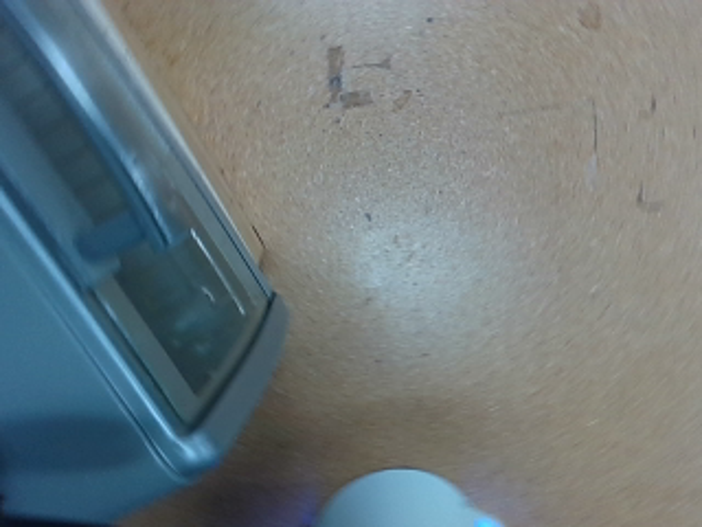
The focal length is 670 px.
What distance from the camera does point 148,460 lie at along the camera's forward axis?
0.284 meters

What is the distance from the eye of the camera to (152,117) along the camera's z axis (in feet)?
1.364

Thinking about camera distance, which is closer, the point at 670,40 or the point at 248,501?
the point at 670,40

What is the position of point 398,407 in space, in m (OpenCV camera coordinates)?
(0.030, 0.120, 0.555)

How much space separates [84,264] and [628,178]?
416 mm

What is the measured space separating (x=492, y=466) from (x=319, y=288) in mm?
215

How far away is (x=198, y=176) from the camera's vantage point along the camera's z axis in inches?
16.91

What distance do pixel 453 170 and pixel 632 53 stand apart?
15.9 cm

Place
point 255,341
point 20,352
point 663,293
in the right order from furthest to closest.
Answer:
point 663,293
point 255,341
point 20,352

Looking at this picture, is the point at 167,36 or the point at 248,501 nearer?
the point at 167,36

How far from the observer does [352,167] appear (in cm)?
51.0

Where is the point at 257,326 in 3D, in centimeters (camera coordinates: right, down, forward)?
(-6.0, 3.7, 38.6)

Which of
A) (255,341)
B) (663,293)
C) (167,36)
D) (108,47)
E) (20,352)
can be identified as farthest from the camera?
(663,293)

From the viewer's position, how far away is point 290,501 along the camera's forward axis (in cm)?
56.6

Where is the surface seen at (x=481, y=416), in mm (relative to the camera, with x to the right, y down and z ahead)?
(100, 129, 562)

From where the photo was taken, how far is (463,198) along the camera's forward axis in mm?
522

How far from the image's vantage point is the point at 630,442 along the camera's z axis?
22.76 inches

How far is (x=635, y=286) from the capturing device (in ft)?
1.797

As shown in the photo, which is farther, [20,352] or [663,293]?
[663,293]

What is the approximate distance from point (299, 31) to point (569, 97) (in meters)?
0.208

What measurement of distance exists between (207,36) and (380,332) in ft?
0.847

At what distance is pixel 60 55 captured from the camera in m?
0.238

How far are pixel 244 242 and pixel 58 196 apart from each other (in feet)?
0.597
